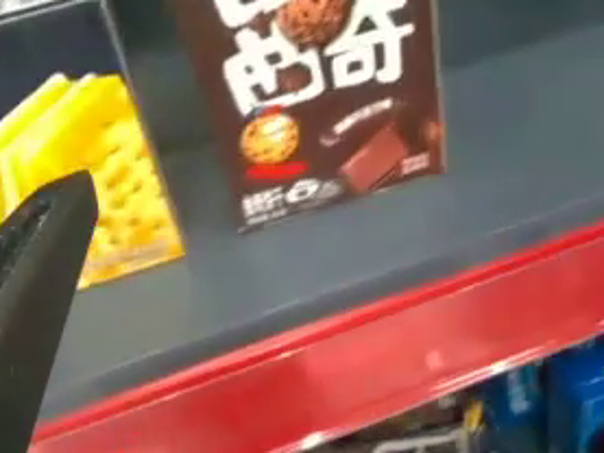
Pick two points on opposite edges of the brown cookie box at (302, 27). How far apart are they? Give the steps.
Actual size ≈ 9.0 cm
Edge pixels: (182, 36), (435, 19)
Size in pixels = √((435 - 182)² + (36 - 19)²) = 254 px
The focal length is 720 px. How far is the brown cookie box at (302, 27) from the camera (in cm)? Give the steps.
Depth = focal length × actual size / size in pixels = 720 × 9.0 / 254 = 25.5 cm
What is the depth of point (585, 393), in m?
0.547
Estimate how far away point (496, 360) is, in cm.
25.6
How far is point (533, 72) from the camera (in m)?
0.359
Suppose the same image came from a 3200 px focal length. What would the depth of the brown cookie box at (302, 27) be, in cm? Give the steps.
Depth = focal length × actual size / size in pixels = 3200 × 9.0 / 254 = 113.4 cm
